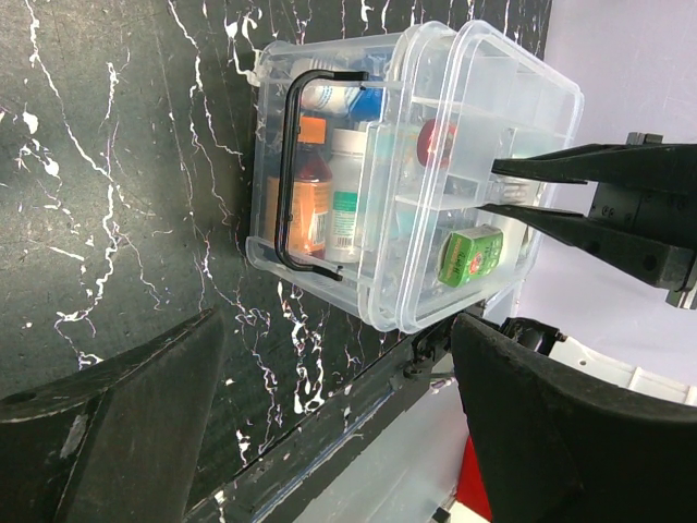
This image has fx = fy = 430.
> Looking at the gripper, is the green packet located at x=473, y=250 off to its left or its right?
right
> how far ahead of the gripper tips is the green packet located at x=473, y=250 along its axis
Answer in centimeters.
9.9
